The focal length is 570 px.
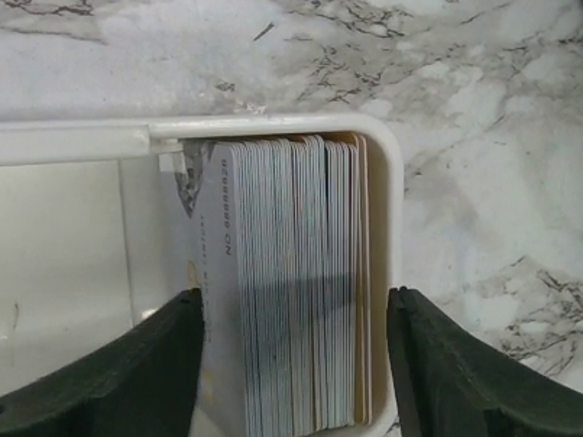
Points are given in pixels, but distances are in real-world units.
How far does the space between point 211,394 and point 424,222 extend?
0.389 ft

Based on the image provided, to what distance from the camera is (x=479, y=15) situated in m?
0.229

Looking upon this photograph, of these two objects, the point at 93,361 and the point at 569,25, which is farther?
the point at 569,25

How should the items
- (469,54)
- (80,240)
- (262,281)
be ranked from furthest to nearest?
(469,54)
(80,240)
(262,281)

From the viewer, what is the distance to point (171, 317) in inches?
4.88

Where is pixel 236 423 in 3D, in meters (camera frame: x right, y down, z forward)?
(-0.014, 0.054, 0.150)

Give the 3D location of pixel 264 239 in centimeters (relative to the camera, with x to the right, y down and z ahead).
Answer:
(-0.6, 0.5, 13.1)

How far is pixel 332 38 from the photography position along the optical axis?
0.206 metres

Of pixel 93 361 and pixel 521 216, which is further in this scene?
pixel 521 216

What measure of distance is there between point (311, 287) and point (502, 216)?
147 mm

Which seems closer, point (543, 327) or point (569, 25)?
point (569, 25)

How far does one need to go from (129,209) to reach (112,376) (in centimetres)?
10.3

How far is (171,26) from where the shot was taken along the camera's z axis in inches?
7.27

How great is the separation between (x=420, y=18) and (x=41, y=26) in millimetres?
134

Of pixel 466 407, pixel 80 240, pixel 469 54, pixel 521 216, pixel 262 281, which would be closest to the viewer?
pixel 466 407

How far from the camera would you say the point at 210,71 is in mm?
192

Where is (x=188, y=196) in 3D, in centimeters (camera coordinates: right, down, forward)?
(-2.8, -0.6, 15.8)

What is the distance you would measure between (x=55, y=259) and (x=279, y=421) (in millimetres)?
87

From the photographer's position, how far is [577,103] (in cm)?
25.8

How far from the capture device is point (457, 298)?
0.821 feet

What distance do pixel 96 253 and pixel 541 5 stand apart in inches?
8.18

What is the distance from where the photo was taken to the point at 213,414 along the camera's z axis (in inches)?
6.41

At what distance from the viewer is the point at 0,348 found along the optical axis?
6.98 inches
